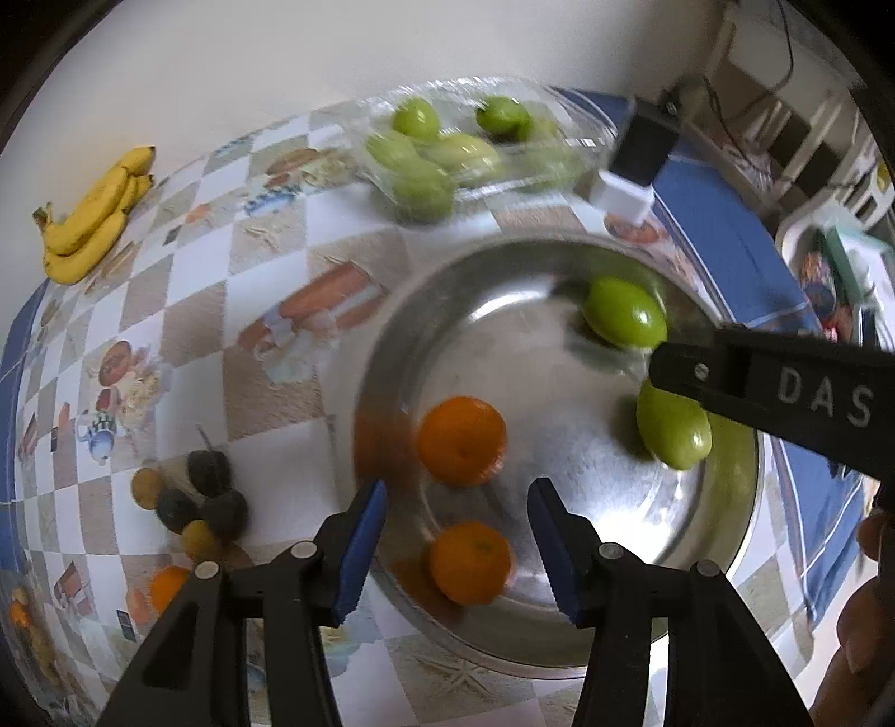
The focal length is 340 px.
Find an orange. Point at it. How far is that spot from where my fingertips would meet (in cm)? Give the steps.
Where the fingertips would meet: at (452, 483), depth ≈ 13.1 cm
Orange: at (461, 440), depth ≈ 14.3 cm
Ahead = object depth - fingertip depth = 14.3 - 13.1 = 1.2 cm
Right of the fingertips ≈ 0.4 cm
Down from the fingertips ≈ -1.5 cm
Straight-line distance = sqrt(ahead^2 + right^2 + down^2) = sqrt(1.2^2 + 0.4^2 + (-1.5)^2) = 2.0 cm
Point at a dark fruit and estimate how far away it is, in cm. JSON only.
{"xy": [225, 513], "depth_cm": 14.0}
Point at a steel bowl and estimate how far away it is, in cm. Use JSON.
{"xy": [492, 326], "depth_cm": 19.3}
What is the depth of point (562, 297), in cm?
20.0
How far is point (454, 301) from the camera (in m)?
0.181
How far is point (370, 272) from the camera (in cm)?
20.6
